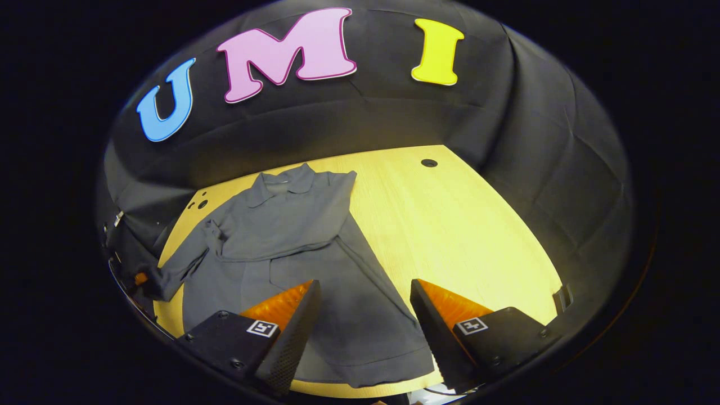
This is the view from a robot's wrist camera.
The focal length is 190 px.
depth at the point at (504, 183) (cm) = 54.8
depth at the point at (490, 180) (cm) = 61.1
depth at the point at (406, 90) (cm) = 40.6
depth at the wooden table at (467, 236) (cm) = 31.9
